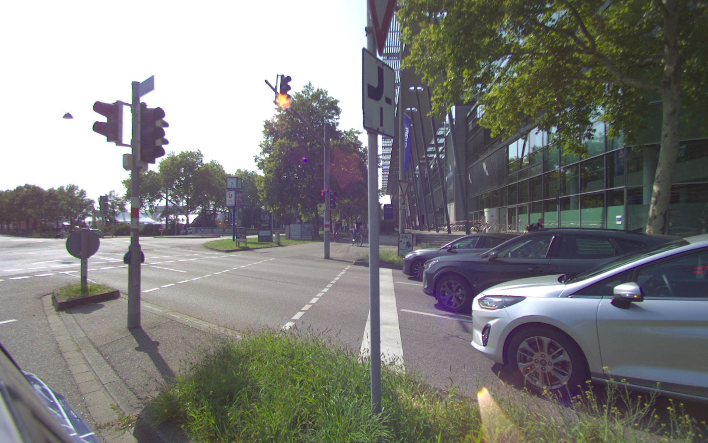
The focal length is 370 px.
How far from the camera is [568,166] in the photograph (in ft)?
184

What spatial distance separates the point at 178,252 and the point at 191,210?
6190cm

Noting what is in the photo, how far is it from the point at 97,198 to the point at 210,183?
19.2 meters

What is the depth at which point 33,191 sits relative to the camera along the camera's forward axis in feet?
209

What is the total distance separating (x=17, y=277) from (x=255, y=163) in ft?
116

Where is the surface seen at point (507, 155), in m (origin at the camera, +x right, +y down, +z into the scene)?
(15.49, -6.12, 35.93)

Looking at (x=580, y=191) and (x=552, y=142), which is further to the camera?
(x=580, y=191)

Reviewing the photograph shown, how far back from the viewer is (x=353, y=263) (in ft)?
53.5

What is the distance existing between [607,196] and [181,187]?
235 ft

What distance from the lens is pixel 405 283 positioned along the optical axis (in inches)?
419

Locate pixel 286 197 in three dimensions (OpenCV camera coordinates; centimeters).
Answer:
(-671, -237, 3978)

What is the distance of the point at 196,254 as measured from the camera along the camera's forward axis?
21.4 m

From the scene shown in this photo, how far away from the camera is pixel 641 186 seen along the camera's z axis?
18133 millimetres

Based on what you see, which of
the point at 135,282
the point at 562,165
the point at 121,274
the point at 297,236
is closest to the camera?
the point at 135,282

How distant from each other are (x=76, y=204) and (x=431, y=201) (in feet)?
219

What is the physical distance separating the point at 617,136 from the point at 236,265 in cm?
1567

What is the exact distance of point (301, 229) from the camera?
38184 mm

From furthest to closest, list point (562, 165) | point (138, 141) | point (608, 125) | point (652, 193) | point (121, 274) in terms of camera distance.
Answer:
point (562, 165)
point (652, 193)
point (608, 125)
point (121, 274)
point (138, 141)

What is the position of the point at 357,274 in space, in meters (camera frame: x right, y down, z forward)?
(0.31, 1.79, 12.49)

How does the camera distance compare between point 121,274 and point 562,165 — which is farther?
point 562,165

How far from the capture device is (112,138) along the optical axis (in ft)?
17.0

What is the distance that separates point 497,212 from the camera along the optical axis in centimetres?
3836
